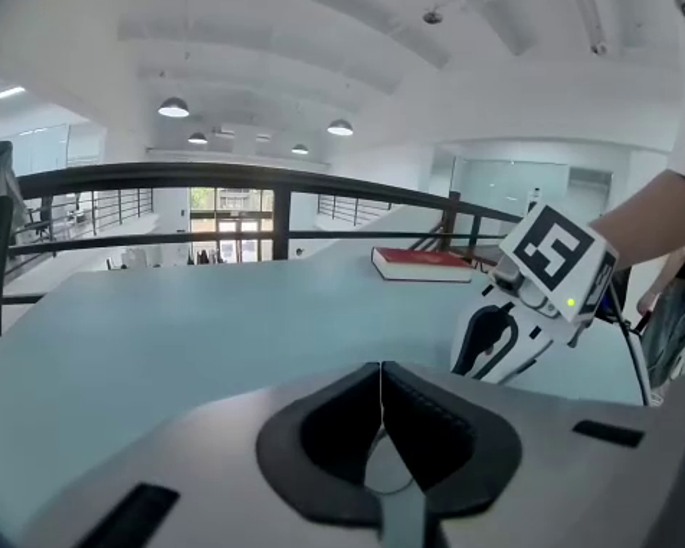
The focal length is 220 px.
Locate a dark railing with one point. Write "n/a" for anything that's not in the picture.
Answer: (282,180)
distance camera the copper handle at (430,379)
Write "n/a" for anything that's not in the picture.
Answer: n/a
